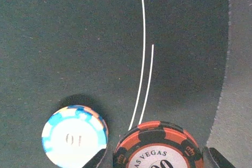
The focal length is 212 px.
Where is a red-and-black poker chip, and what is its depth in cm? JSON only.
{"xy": [158, 166], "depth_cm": 8.7}
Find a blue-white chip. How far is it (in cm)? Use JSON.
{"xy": [74, 136], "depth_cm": 13.1}
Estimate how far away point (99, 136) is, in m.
0.130
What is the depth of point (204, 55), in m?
0.132
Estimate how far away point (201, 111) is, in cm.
13.8
